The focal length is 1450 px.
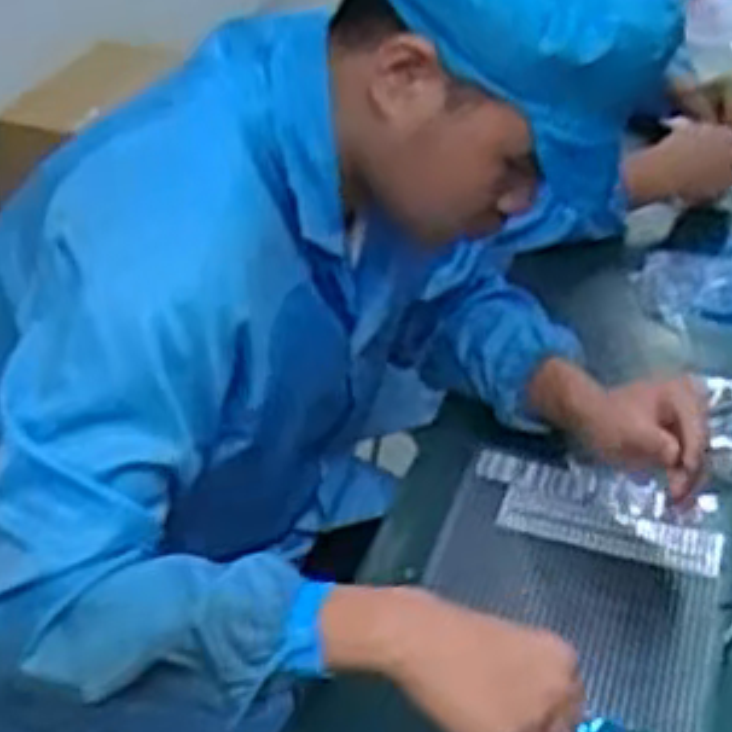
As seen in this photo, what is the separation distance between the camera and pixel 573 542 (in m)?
1.197

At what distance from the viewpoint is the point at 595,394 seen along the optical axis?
1169 millimetres

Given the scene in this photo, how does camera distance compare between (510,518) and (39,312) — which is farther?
(510,518)

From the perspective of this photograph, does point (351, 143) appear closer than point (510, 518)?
Yes

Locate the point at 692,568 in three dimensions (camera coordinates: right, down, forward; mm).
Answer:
(257, 161, 1162)

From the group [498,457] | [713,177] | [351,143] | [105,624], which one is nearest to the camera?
[105,624]

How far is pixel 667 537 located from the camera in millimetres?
1185

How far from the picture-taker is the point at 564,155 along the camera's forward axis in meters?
0.996

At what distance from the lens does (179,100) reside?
1.036 meters

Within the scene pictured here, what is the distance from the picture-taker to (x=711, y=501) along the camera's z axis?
4.322 feet

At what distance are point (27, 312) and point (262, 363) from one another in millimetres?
164

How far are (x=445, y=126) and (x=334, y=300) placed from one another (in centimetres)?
18.7

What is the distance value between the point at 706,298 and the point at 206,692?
32.36 inches

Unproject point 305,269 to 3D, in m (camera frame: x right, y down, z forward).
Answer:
(-0.043, -0.068, 1.023)

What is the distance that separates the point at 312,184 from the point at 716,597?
17.71 inches

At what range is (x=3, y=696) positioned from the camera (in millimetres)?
1195

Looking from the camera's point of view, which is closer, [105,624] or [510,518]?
[105,624]

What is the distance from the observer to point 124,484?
0.939m

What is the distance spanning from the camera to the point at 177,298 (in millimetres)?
961

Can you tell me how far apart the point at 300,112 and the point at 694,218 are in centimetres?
82.7

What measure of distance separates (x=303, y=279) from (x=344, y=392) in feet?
0.709

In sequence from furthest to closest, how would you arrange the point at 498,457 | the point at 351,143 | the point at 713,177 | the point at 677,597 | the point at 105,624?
the point at 713,177
the point at 498,457
the point at 677,597
the point at 351,143
the point at 105,624

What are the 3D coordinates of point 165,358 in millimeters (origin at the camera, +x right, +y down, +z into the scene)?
(-133, -5, 955)
